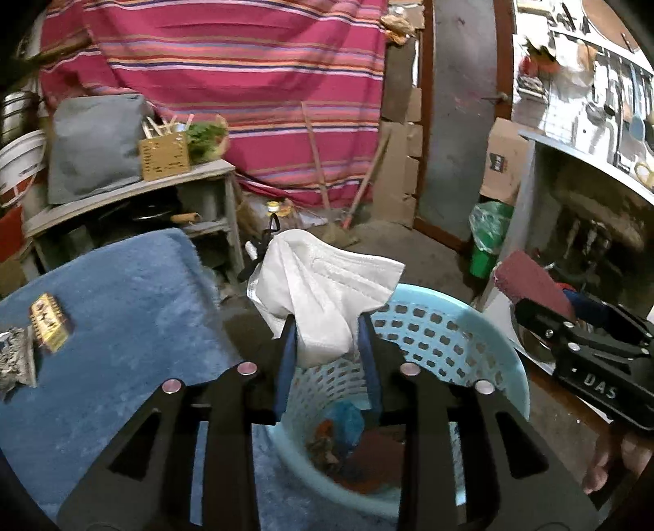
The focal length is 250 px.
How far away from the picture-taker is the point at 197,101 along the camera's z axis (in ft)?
2.633

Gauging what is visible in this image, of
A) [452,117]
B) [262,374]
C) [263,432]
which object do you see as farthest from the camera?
[452,117]

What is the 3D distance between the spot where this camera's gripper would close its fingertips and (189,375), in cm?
13.9

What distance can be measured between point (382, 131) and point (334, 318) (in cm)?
159.3

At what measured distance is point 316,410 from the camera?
0.319 metres

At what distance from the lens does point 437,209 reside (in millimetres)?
1459

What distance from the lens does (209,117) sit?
87.9 centimetres

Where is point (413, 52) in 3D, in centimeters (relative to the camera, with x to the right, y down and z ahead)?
(53.5, -130.0, 110.6)

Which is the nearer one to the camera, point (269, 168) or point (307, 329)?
point (307, 329)

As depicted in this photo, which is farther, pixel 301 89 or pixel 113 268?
pixel 301 89

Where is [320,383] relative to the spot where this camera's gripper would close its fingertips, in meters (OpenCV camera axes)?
(-0.009, 0.130, 0.181)

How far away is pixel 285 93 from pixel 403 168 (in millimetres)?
879

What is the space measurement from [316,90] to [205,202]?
0.866m

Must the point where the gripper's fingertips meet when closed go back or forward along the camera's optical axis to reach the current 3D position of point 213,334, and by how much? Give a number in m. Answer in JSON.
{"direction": "forward", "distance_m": 0.104}

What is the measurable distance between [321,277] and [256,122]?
116.3 centimetres

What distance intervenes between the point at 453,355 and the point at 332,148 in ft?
4.207

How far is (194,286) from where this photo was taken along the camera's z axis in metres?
0.308

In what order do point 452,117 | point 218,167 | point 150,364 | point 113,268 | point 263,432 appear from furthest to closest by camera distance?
point 452,117
point 218,167
point 113,268
point 150,364
point 263,432

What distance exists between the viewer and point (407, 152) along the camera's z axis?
1464 mm

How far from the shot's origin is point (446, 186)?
1347 mm

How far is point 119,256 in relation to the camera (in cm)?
31.1

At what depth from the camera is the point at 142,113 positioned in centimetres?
51.7

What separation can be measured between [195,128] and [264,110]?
0.420 m

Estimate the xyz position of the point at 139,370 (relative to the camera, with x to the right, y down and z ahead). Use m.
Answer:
(-0.171, 0.100, 0.166)

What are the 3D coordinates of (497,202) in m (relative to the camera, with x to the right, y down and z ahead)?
(0.778, -0.265, 0.946)

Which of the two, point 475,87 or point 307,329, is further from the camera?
point 475,87

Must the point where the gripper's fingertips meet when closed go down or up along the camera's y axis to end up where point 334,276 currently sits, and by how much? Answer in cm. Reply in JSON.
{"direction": "up", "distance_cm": 2.7}
